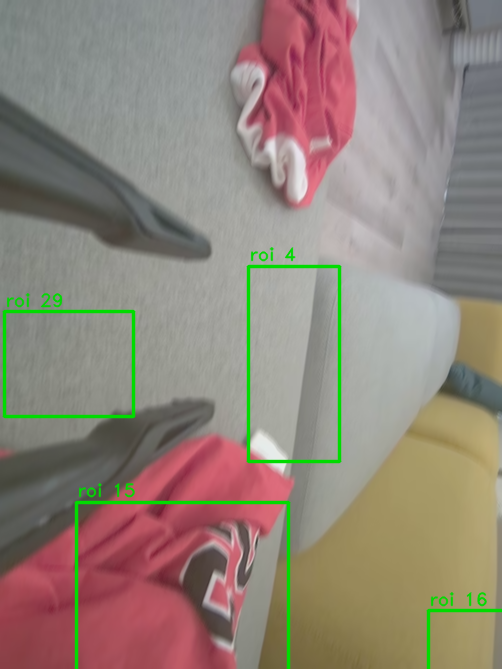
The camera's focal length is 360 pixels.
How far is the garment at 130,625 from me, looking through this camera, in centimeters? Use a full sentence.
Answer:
In this image, the depth of the garment at 130,625 is roughly 15.8 centimeters.
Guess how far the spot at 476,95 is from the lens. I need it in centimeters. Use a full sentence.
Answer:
The camera is separated from the spot at 476,95 by 309.2 centimeters.
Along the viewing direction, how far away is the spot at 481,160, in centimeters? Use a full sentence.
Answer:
From the viewpoint of this photo, the spot at 481,160 is 311.4 centimeters away.
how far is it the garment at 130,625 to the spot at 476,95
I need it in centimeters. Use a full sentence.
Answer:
The vector from the garment at 130,625 to the spot at 476,95 has a length of 423.2 centimeters.
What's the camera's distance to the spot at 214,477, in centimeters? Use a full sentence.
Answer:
The scene depth at the spot at 214,477 is 23.8 centimeters.
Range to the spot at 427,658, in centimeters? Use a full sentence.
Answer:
The scene depth at the spot at 427,658 is 55.8 centimeters.
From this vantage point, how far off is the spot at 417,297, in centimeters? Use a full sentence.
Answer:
The spot at 417,297 is at a depth of 110.5 centimeters.
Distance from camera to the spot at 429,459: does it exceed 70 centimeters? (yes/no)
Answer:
Yes
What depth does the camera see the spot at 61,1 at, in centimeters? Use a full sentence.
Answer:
In camera coordinates, the spot at 61,1 has a depth of 14.9 centimeters.
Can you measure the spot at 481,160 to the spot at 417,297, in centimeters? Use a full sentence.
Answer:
In the real scene, the spot at 481,160 and the spot at 417,297 are separated by 288.9 centimeters, point to point.
